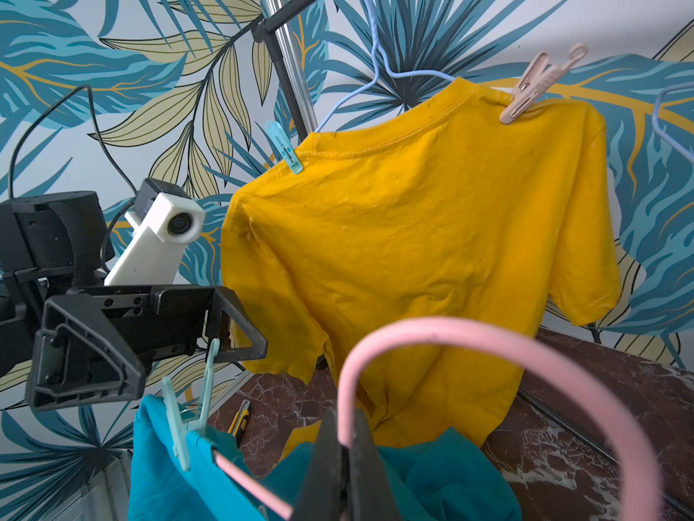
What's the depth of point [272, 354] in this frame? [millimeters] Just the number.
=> 418
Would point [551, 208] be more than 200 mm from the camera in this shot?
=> yes
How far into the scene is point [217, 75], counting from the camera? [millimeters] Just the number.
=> 632
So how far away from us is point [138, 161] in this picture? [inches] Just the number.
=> 22.1
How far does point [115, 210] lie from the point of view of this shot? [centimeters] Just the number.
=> 54.9
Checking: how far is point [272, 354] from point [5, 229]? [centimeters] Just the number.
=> 29.2
